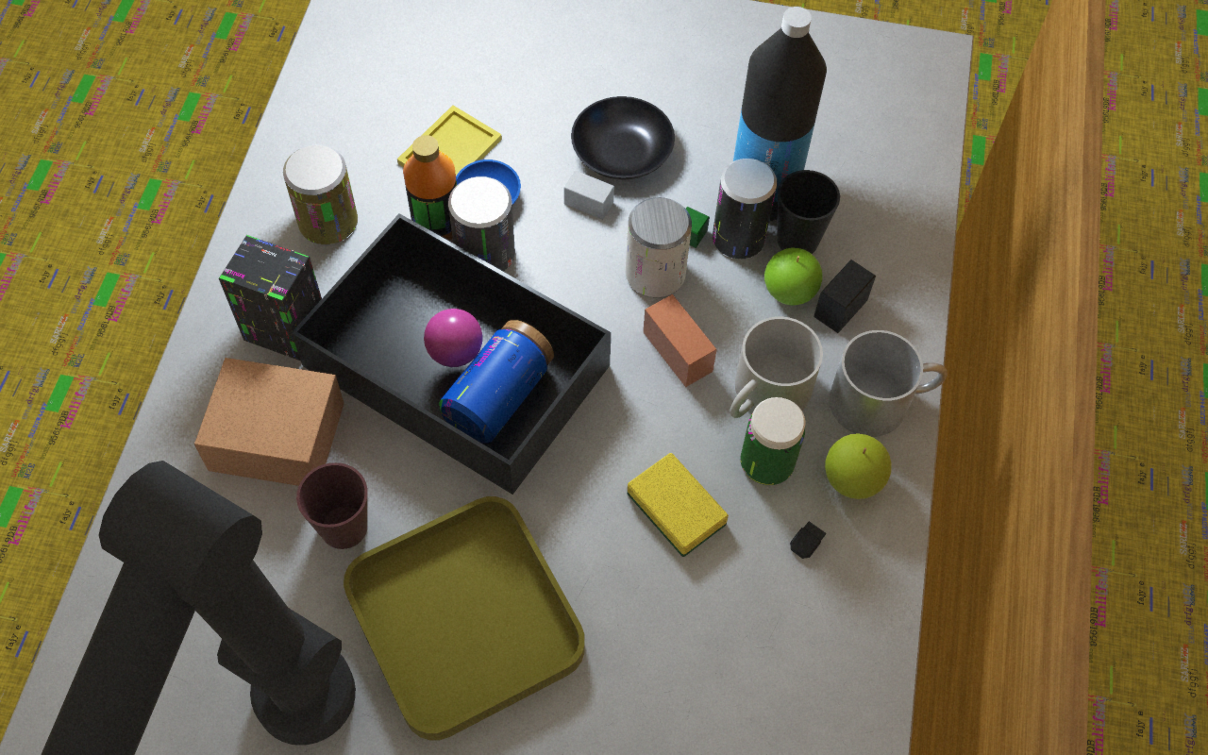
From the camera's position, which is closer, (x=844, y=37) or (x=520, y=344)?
(x=520, y=344)

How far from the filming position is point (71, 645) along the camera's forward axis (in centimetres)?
144.1

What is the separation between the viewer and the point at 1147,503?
2270 millimetres

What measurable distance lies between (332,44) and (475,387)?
61.8cm

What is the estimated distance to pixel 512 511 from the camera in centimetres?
149.7

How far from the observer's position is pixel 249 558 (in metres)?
1.027

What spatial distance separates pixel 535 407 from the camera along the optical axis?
1.588 metres

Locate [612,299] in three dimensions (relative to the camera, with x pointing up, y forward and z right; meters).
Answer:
(0.094, 1.666, 0.011)

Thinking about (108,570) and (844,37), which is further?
(844,37)

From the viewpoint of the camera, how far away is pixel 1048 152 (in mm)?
1678

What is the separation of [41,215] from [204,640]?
135.7cm

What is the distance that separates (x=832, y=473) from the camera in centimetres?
150.7

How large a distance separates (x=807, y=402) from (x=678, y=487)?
19.3 cm

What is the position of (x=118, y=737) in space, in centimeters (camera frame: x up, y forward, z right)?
(-25.3, 96.5, -34.1)

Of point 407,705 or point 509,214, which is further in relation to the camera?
point 509,214

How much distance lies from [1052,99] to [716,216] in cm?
45.0

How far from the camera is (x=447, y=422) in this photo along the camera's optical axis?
1.554 m
